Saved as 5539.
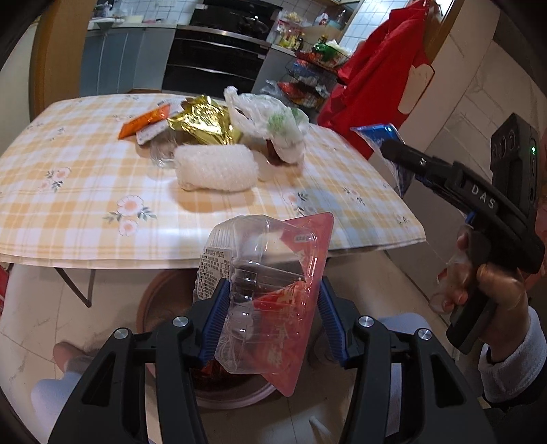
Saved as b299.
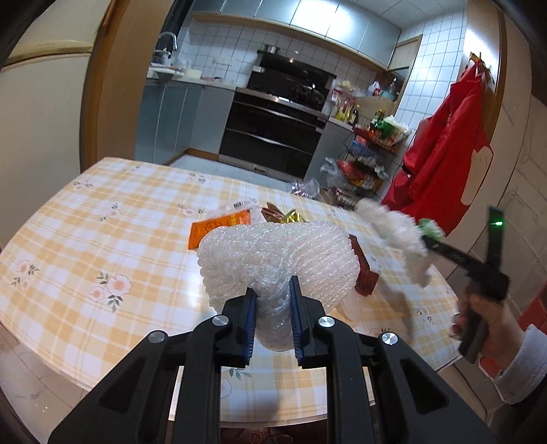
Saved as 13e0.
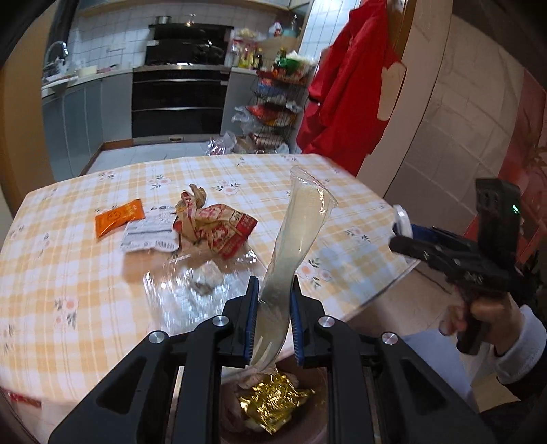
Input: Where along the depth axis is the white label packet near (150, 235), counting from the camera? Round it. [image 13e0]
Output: 31 centimetres.
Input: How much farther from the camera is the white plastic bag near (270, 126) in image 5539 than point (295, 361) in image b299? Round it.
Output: 11 centimetres.
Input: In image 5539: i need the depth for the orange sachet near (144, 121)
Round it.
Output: 33 centimetres.
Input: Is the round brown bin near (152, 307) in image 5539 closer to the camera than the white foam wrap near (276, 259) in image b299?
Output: Nope.
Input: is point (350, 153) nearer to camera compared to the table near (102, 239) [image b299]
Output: Nope.
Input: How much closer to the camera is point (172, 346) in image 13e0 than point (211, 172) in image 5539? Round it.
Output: 22 centimetres.
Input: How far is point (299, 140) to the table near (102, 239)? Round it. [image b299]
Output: 191 centimetres.
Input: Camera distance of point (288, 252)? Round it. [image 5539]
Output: 13 centimetres.
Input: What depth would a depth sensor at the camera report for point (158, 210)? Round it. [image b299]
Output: 39 centimetres.
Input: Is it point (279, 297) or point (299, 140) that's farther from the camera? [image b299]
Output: Point (299, 140).
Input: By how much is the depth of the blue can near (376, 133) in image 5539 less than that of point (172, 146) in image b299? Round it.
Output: 137 centimetres.
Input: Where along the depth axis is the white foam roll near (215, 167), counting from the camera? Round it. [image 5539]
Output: 28 centimetres.
